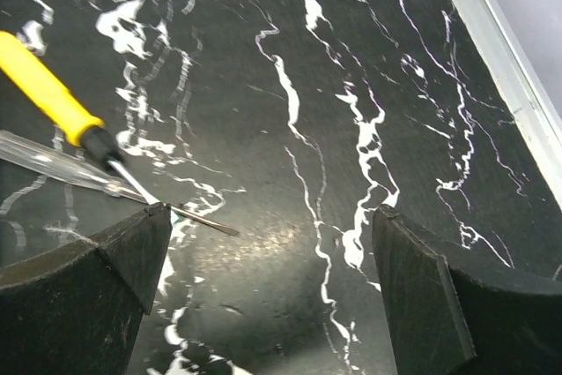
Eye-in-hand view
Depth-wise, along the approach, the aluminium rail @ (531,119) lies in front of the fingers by 111 mm.
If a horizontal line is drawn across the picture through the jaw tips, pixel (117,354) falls below it.
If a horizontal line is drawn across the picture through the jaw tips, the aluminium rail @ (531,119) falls above it.
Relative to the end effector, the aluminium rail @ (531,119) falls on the right.
